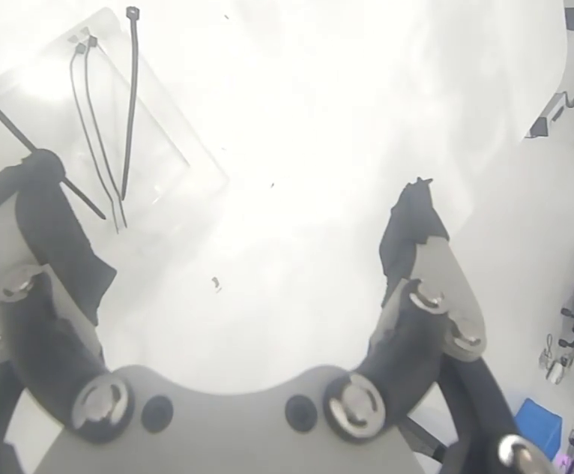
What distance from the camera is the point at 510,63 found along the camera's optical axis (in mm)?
378

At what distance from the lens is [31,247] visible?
76 millimetres

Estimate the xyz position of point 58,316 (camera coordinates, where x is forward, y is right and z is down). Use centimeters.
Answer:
(7.1, -5.1, 1.7)

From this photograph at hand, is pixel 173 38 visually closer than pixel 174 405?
No

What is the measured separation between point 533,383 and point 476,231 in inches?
82.65

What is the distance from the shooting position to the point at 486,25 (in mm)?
331

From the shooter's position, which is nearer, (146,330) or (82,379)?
(82,379)

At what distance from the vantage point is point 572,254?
3.075 metres

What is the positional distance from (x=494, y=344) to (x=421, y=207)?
9.574ft

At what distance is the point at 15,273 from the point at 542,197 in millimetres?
2886

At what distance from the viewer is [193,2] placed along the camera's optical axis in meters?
0.159

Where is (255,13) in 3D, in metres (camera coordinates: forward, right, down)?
(0.183, -0.019, -0.137)

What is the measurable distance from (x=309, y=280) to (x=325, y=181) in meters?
0.081

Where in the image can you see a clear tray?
(177,134)

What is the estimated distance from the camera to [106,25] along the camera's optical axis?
0.138m

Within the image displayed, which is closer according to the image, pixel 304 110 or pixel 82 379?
pixel 82 379

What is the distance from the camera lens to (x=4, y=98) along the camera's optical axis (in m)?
0.125

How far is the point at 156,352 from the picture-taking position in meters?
0.221
